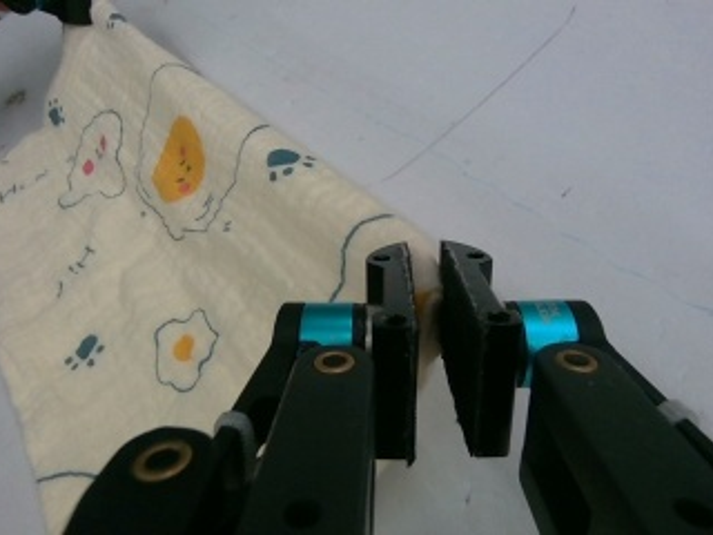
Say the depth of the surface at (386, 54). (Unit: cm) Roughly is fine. 23
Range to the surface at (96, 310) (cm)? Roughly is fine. 20
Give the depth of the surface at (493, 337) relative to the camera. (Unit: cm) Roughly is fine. 8
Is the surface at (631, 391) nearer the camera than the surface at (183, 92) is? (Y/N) Y
